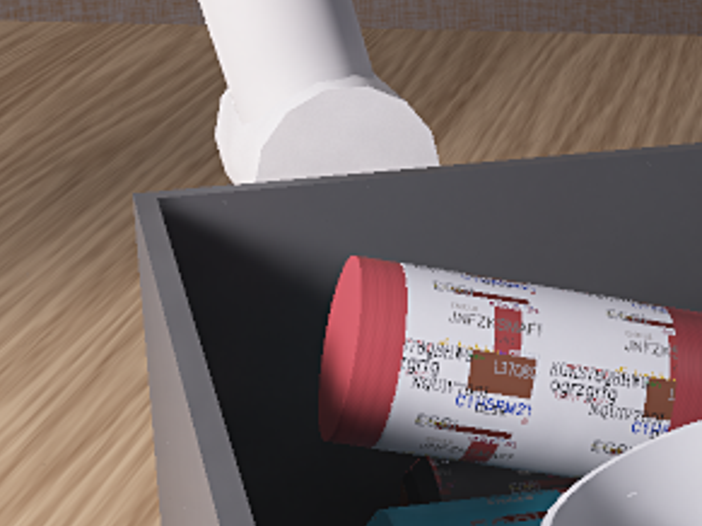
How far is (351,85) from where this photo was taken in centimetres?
80.2

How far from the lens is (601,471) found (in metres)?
0.54

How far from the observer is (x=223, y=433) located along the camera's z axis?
19.25 inches

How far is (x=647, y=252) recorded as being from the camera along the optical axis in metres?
0.73

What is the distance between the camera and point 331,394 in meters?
0.60

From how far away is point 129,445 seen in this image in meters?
0.88

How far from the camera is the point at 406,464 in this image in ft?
2.43
